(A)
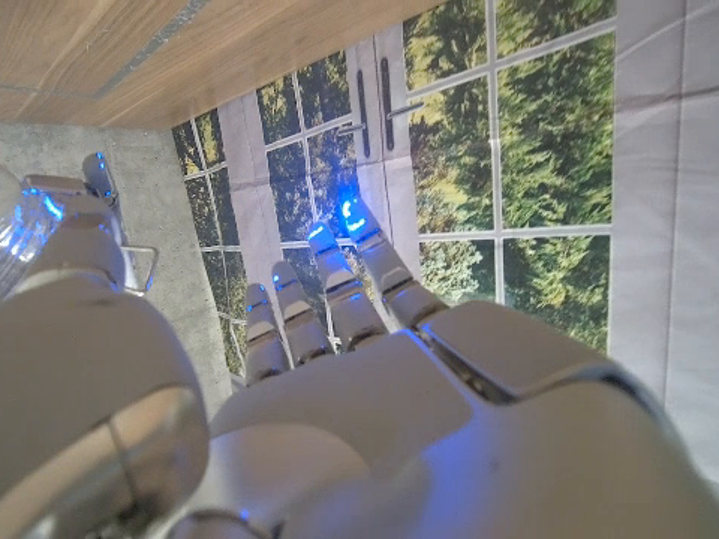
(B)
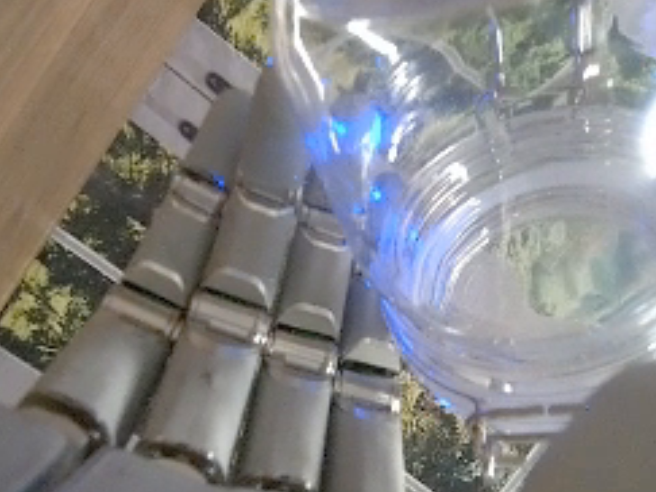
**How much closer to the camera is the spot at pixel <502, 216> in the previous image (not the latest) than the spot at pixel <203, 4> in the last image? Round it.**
8 centimeters

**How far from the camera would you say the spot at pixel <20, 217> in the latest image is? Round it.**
49 centimeters

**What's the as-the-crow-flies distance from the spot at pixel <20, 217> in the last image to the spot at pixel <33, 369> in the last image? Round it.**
16 centimeters

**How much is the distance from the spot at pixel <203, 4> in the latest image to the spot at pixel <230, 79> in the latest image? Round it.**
6 centimeters

